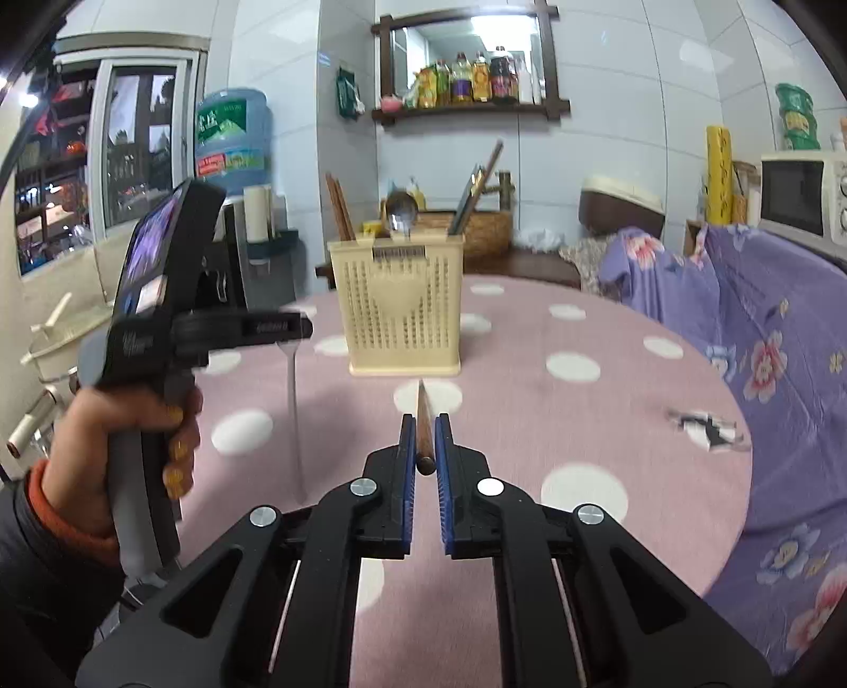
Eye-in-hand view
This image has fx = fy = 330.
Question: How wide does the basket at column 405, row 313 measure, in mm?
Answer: About 131 mm.

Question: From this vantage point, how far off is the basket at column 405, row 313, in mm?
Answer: About 346 mm.

